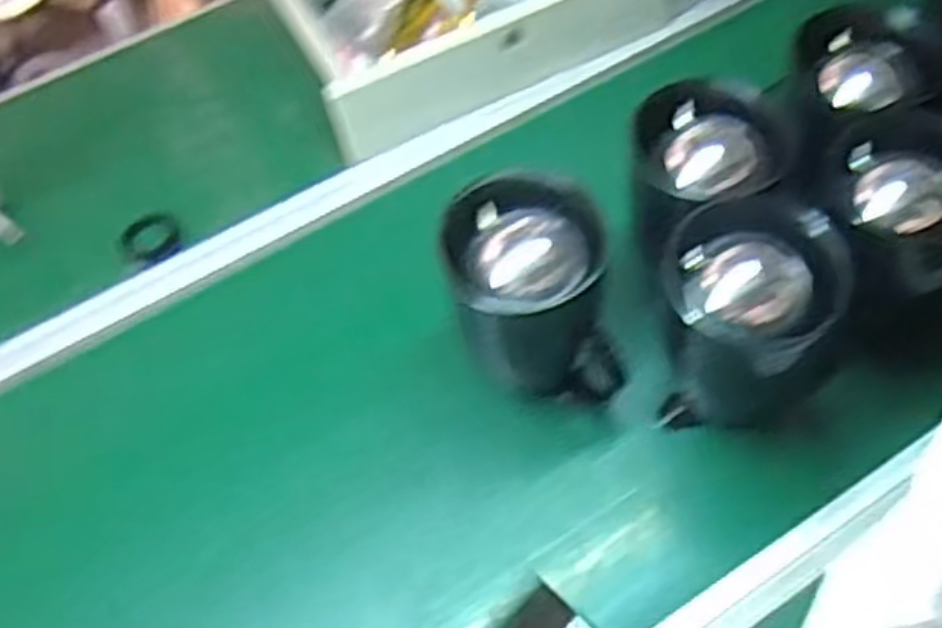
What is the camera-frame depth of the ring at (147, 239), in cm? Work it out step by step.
Opposite edges: (119, 239), (183, 239)
Real size across the line of sight: about 6.3 cm
Size in the image = 183 - 119 = 64 px
Focal length: about 1010 px
Distance = focal length * real size / size in the image = 1010 * 6.3 / 64 = 99.4 cm
